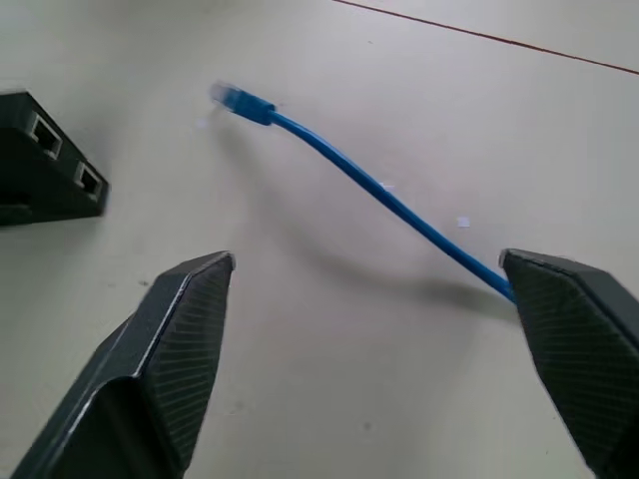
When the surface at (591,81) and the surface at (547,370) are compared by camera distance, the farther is the surface at (591,81).
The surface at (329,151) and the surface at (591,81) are 14 cm apart.
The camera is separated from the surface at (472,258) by 14 cm.
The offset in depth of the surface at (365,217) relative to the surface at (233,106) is -3 cm.
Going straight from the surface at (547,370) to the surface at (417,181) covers 10 cm.
